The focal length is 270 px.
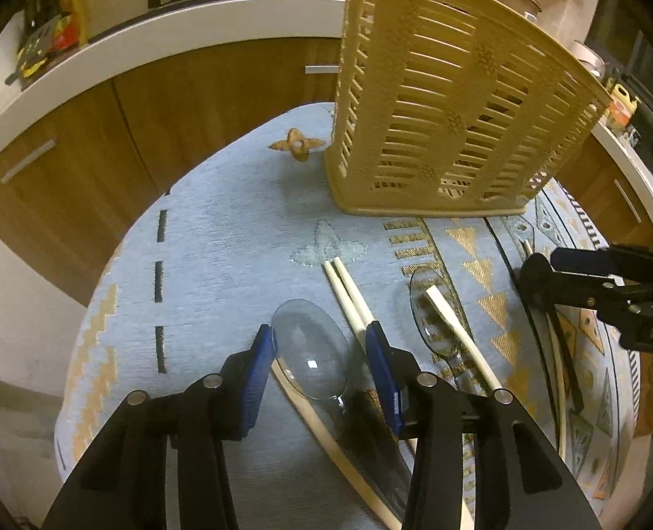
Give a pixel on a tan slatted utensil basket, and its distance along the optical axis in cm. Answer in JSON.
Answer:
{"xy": [450, 123], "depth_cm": 10.4}

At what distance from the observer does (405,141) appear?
117 mm

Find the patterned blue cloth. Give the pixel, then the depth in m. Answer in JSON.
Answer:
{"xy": [219, 239], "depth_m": 0.149}

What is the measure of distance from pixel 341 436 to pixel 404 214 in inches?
5.39

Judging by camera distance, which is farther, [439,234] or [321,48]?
[321,48]

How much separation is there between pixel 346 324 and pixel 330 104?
23.0cm

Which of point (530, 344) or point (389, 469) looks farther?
point (530, 344)

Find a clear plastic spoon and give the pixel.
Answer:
[311, 361]

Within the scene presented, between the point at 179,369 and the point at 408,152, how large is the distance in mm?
162

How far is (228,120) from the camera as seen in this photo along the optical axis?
0.28 m

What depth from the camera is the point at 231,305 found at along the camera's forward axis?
0.13 m

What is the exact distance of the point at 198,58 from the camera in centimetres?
18.9

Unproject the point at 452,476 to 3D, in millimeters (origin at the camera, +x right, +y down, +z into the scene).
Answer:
(28, 47, 40)

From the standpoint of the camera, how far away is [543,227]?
188mm

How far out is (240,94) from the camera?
253 millimetres

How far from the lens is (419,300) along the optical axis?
143 mm

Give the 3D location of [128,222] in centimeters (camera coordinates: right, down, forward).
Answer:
(-33.1, -7.2, 34.9)

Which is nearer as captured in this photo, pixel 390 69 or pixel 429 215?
pixel 390 69

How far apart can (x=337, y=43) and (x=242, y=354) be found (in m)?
0.32

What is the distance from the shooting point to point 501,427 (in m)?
0.05
